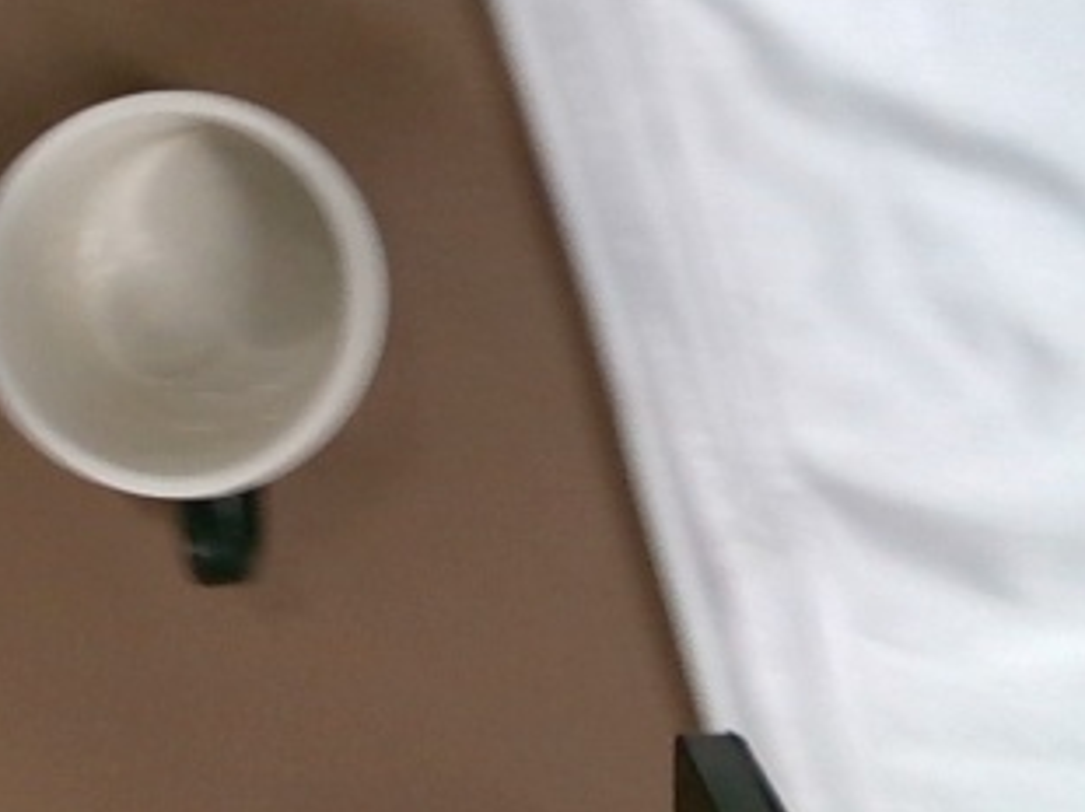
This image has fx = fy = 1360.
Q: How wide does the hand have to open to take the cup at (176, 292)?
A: 0.109 m.
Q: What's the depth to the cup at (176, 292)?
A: 0.387 m.
